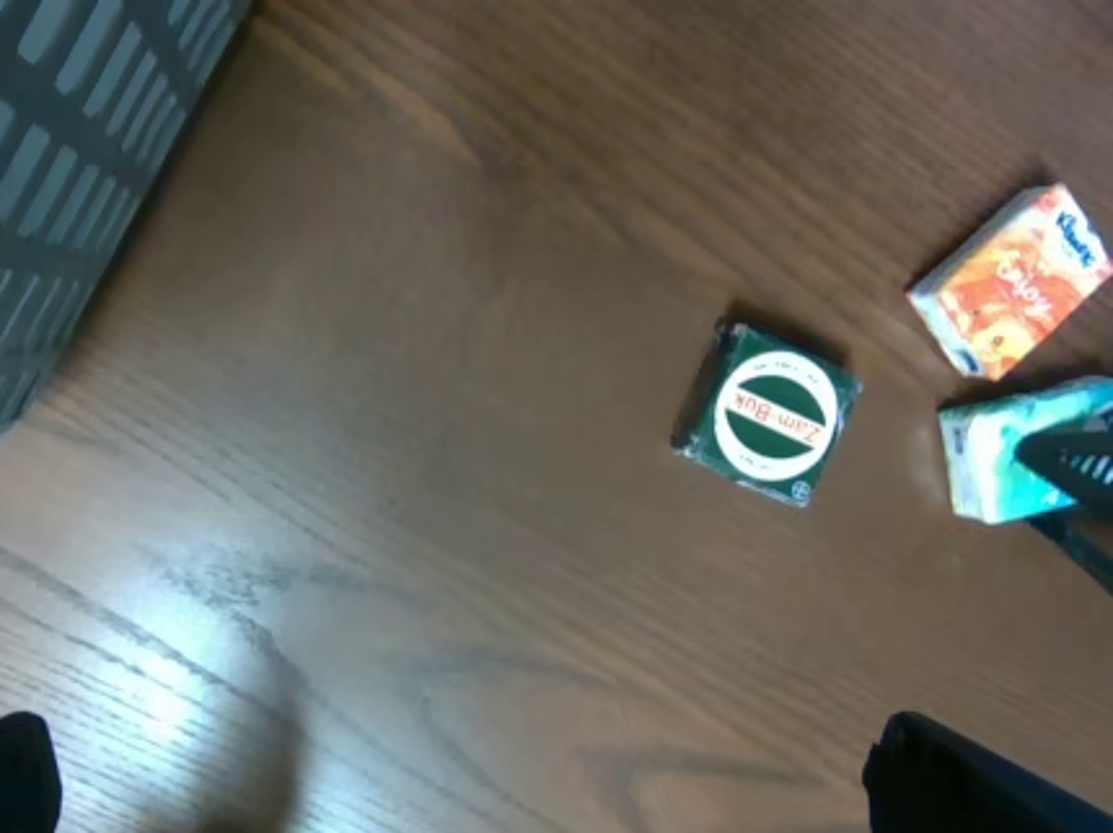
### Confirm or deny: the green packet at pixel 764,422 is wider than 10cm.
no

